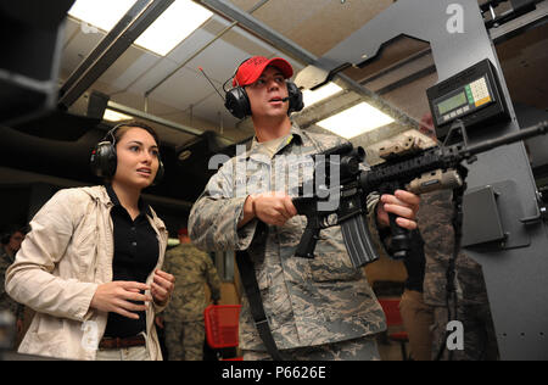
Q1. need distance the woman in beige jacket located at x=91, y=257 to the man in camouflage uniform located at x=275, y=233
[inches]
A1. As the crow flies, the woman in beige jacket located at x=91, y=257 to the man in camouflage uniform located at x=275, y=233 is 22.2 inches.

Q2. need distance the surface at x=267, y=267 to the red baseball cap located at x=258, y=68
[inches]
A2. As the crow flies, the surface at x=267, y=267 to the red baseball cap located at x=258, y=68 is 27.1 inches.

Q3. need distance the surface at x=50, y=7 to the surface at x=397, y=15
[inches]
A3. As the crow flies, the surface at x=50, y=7 to the surface at x=397, y=15 is 55.6 inches.

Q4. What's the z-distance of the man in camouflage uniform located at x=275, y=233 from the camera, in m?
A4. The distance between the lens and the man in camouflage uniform located at x=275, y=233 is 1.528 metres.

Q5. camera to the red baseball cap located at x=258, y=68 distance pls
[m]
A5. Relative to the camera, the red baseball cap located at x=258, y=68 sits at a depth of 1.683 metres.

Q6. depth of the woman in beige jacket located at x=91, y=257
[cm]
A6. Looking through the camera, the woman in beige jacket located at x=91, y=257 is about 145.8 centimetres away.

